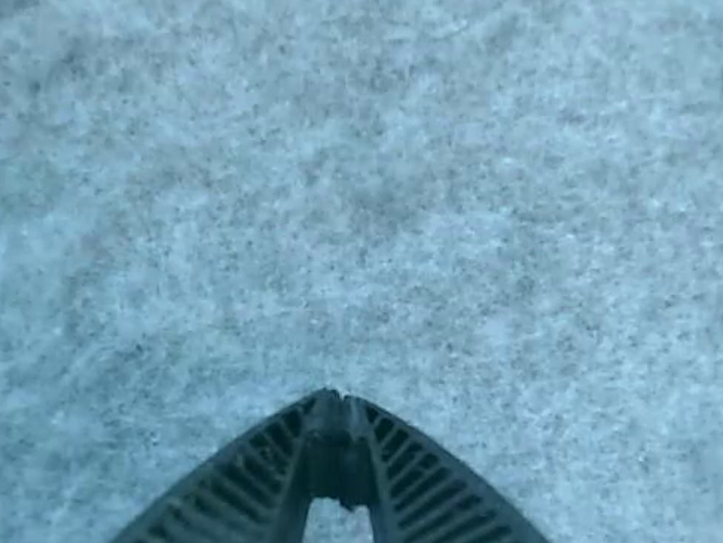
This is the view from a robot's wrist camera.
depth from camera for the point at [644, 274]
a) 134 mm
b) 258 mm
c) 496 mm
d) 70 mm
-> a)
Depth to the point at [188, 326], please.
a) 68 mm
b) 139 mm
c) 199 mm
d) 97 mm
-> b)
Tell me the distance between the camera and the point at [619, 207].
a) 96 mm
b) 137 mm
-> b)
